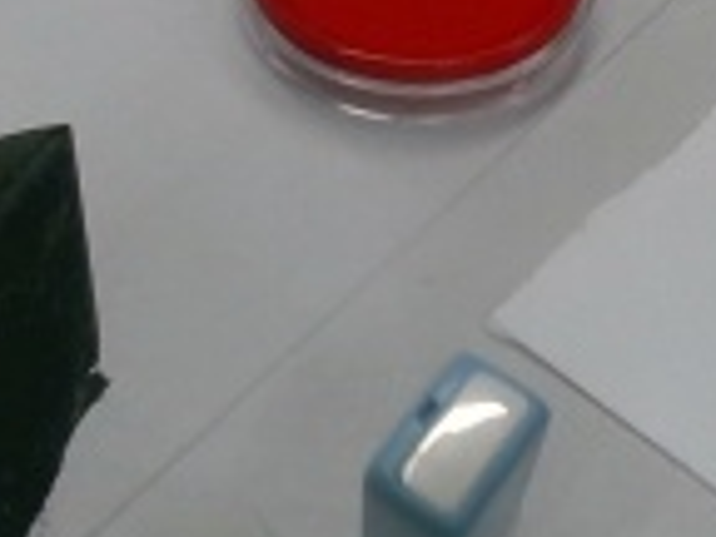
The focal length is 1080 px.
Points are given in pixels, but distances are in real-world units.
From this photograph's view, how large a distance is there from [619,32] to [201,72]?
94 millimetres

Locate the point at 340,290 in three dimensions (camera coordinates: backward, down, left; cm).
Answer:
(-20.8, 0.4, 0.3)

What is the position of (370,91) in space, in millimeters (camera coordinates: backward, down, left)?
(-223, -36, -3)

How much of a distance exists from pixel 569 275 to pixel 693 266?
0.025 meters

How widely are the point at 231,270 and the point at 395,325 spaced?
0.034 m

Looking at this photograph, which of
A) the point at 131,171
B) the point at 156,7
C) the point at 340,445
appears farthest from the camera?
the point at 156,7

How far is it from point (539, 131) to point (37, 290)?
0.497 feet

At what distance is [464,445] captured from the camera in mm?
128

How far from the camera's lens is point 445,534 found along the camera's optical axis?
0.126m

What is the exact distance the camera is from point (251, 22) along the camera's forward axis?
0.242 metres

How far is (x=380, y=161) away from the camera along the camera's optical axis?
0.225 meters

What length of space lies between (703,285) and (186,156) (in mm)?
107

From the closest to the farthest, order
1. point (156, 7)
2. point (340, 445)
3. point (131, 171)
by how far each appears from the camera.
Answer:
point (340, 445), point (131, 171), point (156, 7)

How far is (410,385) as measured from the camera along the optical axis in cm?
19.7

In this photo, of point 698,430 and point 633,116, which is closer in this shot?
point 698,430

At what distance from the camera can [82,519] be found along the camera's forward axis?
18.4cm

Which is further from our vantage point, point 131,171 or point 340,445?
point 131,171

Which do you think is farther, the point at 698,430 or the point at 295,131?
the point at 295,131

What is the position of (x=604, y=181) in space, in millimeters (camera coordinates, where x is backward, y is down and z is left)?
(-222, -18, -51)

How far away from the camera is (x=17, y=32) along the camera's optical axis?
0.243 metres

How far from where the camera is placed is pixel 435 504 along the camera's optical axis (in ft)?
0.410

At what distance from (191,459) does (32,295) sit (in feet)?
0.323

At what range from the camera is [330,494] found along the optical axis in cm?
18.6
